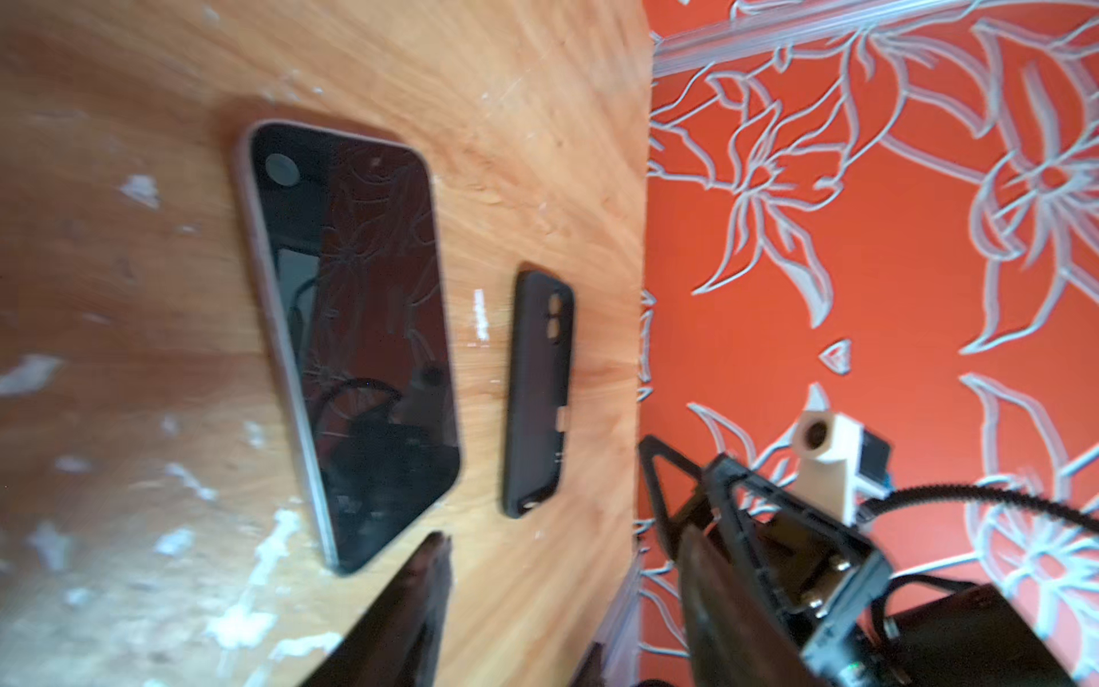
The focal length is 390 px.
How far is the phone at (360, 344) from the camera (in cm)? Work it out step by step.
True size ≈ 14.5 cm
Endpoints: (325, 129), (393, 538)
Apparent size = √((393 − 325)² + (538 − 129)²) = 415 px
Depth = focal length × true size ÷ apparent size = 390 × 14.5 ÷ 415 = 13.6 cm
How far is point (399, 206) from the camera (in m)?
0.152
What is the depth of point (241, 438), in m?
0.114
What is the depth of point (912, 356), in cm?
48.8
